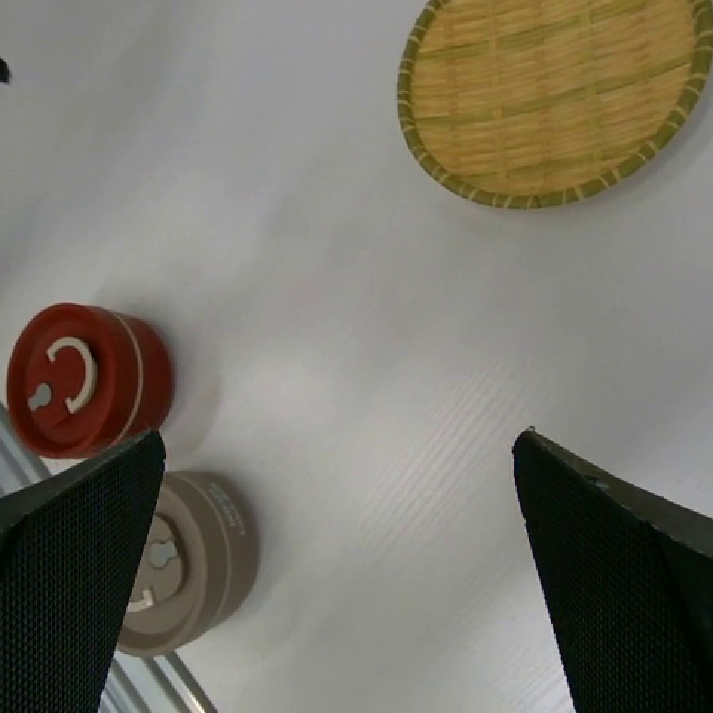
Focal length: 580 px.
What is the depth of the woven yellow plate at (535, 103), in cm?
32.9
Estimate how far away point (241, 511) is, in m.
0.421
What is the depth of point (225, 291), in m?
0.445
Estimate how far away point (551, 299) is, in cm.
34.6
